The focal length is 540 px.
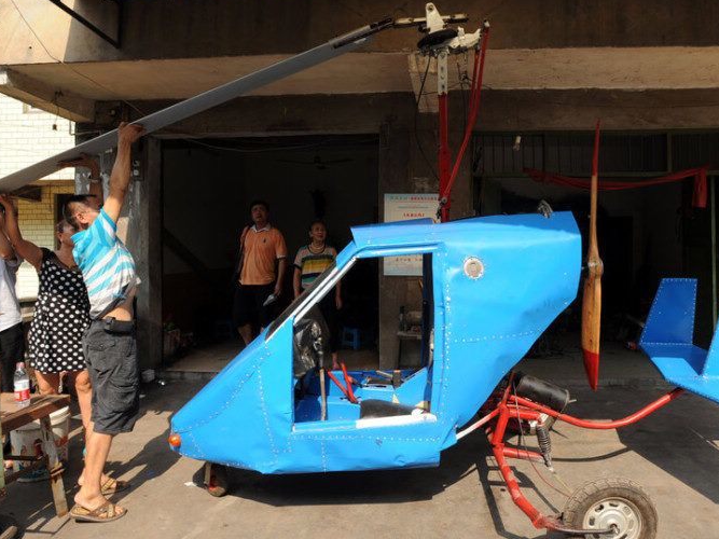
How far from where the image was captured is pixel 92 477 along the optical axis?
3.66 m

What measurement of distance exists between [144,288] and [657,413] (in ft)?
20.7

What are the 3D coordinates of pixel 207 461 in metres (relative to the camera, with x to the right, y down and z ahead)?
(-1.03, 1.32, 3.76)

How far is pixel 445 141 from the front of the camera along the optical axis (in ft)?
15.0

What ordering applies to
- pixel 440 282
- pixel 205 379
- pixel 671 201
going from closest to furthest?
1. pixel 440 282
2. pixel 205 379
3. pixel 671 201

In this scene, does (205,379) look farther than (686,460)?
Yes

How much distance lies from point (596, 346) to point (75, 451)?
4.43 meters

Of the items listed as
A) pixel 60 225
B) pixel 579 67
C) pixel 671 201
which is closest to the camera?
pixel 60 225

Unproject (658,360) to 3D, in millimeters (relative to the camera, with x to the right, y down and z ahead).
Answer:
(2456, 749, 4309)

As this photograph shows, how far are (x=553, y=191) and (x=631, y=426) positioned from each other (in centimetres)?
791

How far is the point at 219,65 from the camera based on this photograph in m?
6.00

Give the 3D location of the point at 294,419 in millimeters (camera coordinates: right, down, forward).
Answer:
(-421, 995, 3609)

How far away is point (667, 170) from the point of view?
6.85 meters

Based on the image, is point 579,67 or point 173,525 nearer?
point 173,525

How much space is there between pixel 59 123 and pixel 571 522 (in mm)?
12889

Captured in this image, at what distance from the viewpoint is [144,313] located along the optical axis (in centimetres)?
738

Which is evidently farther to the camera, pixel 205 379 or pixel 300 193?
pixel 300 193

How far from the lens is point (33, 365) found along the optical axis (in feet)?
13.9

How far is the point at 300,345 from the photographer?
12.5 feet

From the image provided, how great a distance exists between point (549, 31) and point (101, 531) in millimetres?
5560

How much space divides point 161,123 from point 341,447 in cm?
275

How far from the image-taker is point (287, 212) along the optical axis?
12.9 metres

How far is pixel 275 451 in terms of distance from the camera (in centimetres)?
341
